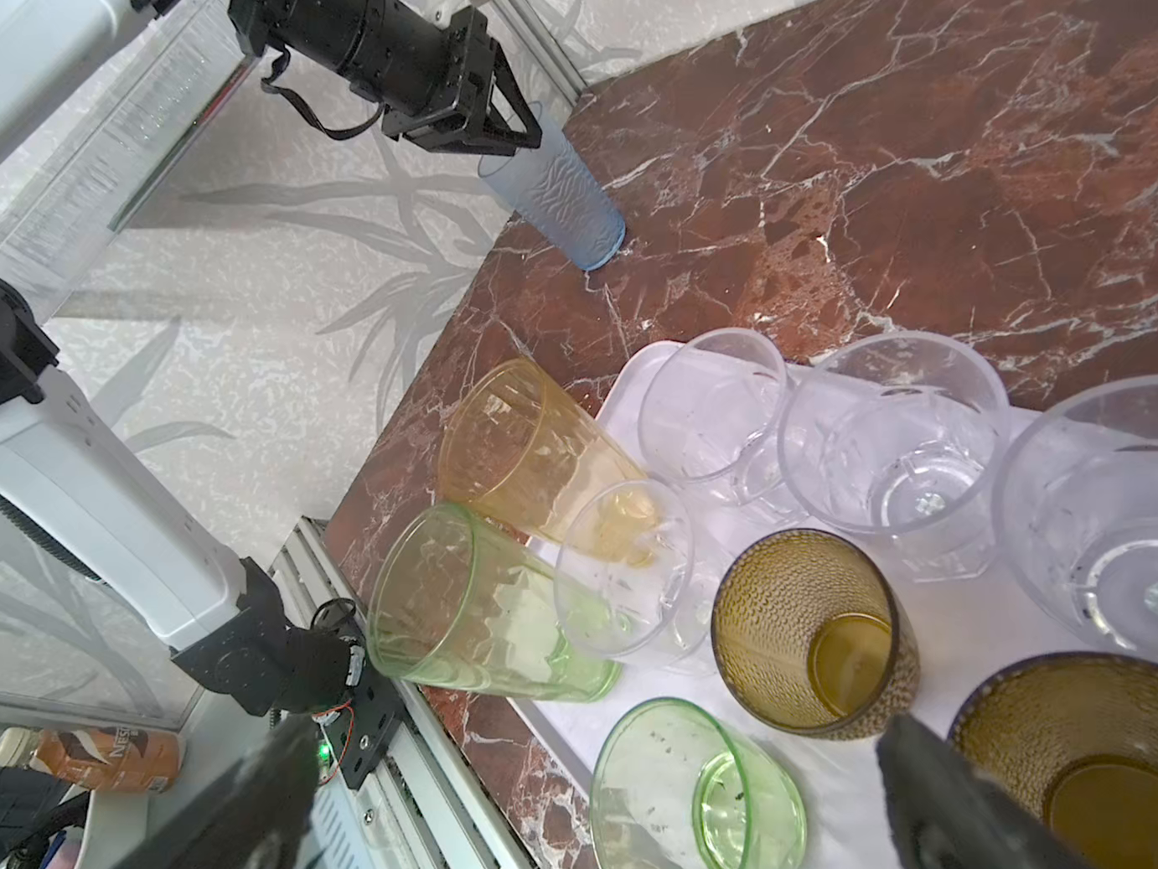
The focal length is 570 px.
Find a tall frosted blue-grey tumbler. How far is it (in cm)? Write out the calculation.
Pixel: (543, 179)
Edge pixels: (529, 222), (585, 166)
Apparent size = √((585 − 529)² + (222 − 166)²) = 79 px
Actual size ≈ 7.2 cm
Depth = focal length × actual size ÷ apparent size = 570 × 7.2 ÷ 79 = 51.9 cm
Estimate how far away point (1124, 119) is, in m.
0.313
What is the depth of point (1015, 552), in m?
0.183
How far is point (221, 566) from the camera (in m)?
0.425
